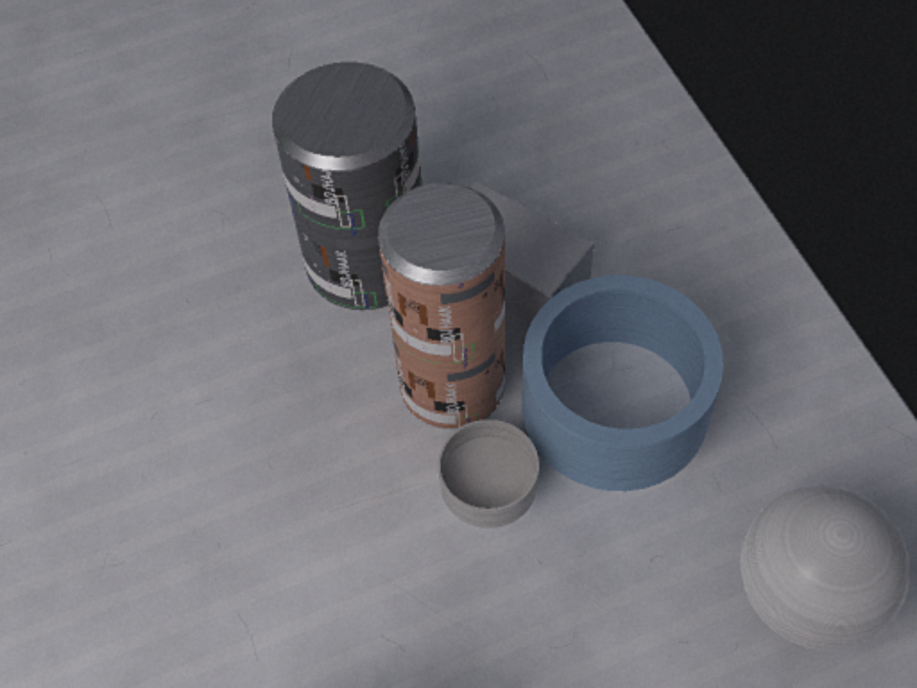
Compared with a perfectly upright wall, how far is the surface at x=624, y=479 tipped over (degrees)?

0

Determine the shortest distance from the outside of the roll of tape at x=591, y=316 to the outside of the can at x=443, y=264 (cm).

0.9

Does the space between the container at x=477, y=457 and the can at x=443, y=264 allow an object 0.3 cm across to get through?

yes

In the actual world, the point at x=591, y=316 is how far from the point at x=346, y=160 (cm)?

14.9

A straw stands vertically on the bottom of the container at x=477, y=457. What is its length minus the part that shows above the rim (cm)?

1.5

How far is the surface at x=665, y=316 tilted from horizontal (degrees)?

90

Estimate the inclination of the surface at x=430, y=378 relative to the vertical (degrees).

0

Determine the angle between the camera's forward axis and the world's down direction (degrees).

32

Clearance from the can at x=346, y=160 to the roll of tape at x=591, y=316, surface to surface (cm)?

7.7

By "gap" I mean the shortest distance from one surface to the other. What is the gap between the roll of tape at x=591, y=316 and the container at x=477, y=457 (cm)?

0.5

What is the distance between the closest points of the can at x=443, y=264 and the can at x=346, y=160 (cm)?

3.1

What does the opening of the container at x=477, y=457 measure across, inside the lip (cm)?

4.5

